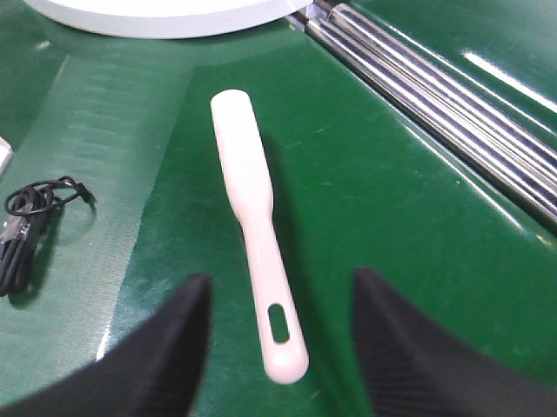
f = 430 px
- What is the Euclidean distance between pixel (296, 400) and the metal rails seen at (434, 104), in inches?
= 13.5
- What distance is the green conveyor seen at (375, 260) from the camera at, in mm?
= 377
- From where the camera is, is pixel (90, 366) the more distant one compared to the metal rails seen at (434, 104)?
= no
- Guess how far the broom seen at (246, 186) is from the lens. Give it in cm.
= 35.3
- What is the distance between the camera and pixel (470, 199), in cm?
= 40.9
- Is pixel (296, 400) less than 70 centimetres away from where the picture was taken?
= yes
